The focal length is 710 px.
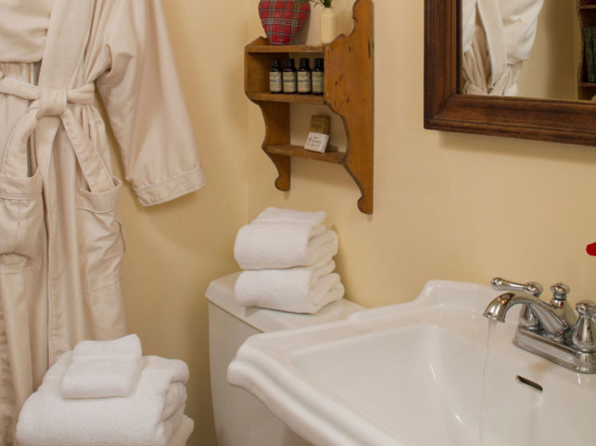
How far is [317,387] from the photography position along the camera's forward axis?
1.10m

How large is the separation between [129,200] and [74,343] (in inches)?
15.5

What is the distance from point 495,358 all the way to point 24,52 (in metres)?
1.18

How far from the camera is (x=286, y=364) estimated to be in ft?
3.91

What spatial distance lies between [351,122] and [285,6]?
36 centimetres

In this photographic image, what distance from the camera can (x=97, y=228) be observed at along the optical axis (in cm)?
173

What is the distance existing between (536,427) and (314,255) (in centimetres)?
65

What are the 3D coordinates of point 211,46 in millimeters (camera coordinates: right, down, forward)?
(-236, -484, 1960)

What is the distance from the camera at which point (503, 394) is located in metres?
1.25

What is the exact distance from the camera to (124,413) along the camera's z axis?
54.7 inches

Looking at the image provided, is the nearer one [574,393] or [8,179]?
[574,393]

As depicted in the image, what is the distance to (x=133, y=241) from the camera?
192 centimetres

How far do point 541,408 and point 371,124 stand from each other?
2.42 ft

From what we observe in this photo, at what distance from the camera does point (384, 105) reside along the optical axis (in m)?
1.61

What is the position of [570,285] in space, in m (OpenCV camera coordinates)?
(0.49, 0.11, 1.29)

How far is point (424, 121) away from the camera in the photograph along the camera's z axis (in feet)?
4.84

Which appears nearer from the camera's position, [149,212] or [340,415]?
[340,415]

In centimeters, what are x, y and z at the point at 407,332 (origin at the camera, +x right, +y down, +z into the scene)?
(21, 21, 139)

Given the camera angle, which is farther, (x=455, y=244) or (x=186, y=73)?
(x=186, y=73)

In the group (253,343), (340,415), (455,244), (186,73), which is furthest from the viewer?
(186,73)

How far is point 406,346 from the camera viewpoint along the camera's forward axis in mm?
1385

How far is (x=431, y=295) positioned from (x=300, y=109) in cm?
66

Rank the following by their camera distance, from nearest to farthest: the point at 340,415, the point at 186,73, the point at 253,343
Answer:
the point at 340,415 < the point at 253,343 < the point at 186,73
